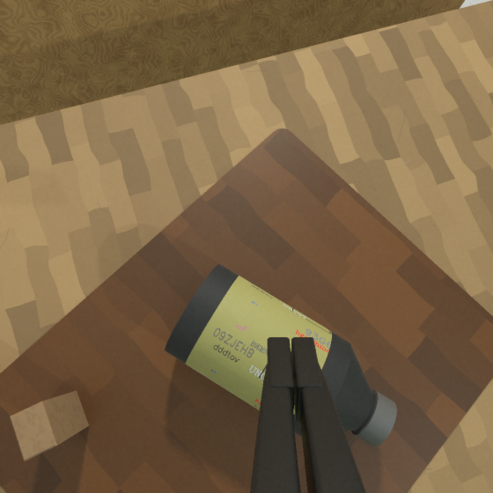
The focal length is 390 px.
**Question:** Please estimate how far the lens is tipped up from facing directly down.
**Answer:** 15°

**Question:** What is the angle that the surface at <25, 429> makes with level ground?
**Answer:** 0°

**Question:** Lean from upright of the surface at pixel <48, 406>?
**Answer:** 1°

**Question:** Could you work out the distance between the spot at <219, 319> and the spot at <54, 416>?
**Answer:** 106 mm

